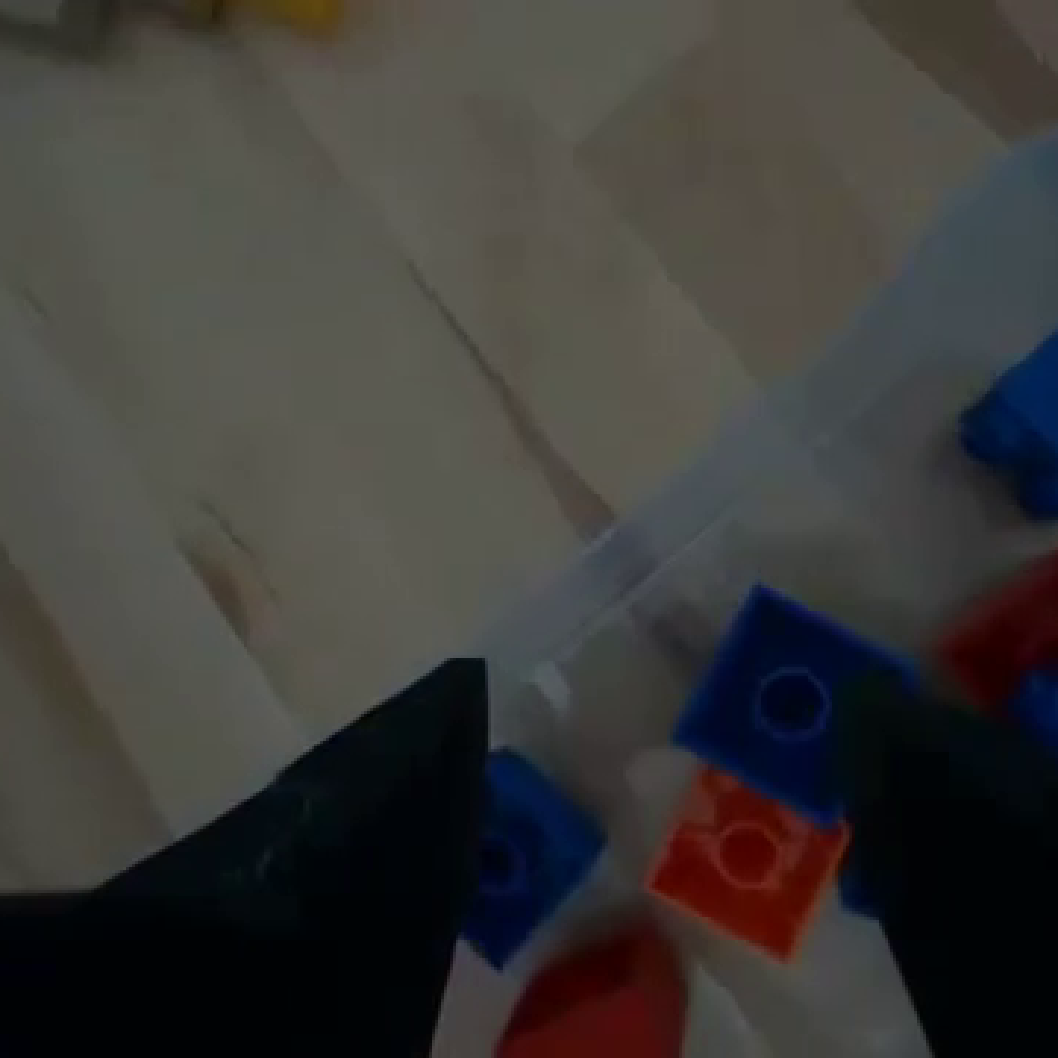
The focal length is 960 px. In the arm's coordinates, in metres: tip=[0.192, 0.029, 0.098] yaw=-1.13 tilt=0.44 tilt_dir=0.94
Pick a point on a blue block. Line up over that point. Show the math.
Blue block: at (759, 709)
Going straight down, the gripper lands at: (717, 646)
Error right in the picture ≈ 0.007 m
Error up in the picture ≈ -0.011 m
Picture right, in the arm's axes = (cos(yaw), sin(yaw)) = (cos(-1.13), sin(-1.13)) = (0.427, -0.904)
Picture up, in the arm's axes = (-sin(yaw), cos(yaw)) = (0.904, 0.427)
Move = error right × picture right + error up × picture up = 0.007 × (0.427, -0.904) + (-0.011) × (0.904, 0.427) = (-0.007, -0.011) m
Goal = tip + move = (0.192, 0.029) + (-0.007, -0.011) = (0.185, 0.018) m
Length of the move = √((-0.007)² + (-0.011)²) = 0.013 m
Lined up before the move (within 0.02 m)? 0.013 < 0.02, so yes
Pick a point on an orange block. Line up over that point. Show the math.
Orange block: at (745, 868)
Going straight down, the gripper lands at: (717, 646)
Error right in the picture ≈ 0.003 m
Error up in the picture ≈ -0.047 m
Picture right, in the arm's axes = (cos(yaw), sin(yaw)) = (cos(-1.13), sin(-1.13)) = (0.427, -0.904)
Picture up, in the arm's axes = (-sin(yaw), cos(yaw)) = (0.904, 0.427)
Move = error right × picture right + error up × picture up = 0.003 × (0.427, -0.904) + (-0.047) × (0.904, 0.427) = (-0.041, -0.023) m
Goal = tip + move = (0.192, 0.029) + (-0.041, -0.023) = (0.151, 0.006) m
Length of the move = √((-0.041)² + (-0.023)²) = 0.047 m
Lined up before the move (within 0.02 m)? 0.047 ≥ 0.02, so no
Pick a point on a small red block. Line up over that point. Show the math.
Small red block: at (603, 1000)
Going straight down, the gripper lands at: (717, 646)
Error right in the picture ≈ -0.023 m
Error up in the picture ≈ -0.071 m
Picture right, in the arm's axes = (cos(yaw), sin(yaw)) = (cos(-1.13), sin(-1.13)) = (0.427, -0.904)
Picture up, in the arm's axes = (-sin(yaw), cos(yaw)) = (0.904, 0.427)
Move = error right × picture right + error up × picture up = -0.023 × (0.427, -0.904) + (-0.071) × (0.904, 0.427) = (-0.074, -0.010) m
Goal = tip + move = (0.192, 0.029) + (-0.074, -0.010) = (0.118, 0.019) m
Length of the move = √((-0.074)² + (-0.010)²) = 0.075 m
Lined up before the move (within 0.02 m)? 0.075 ≥ 0.02, so no
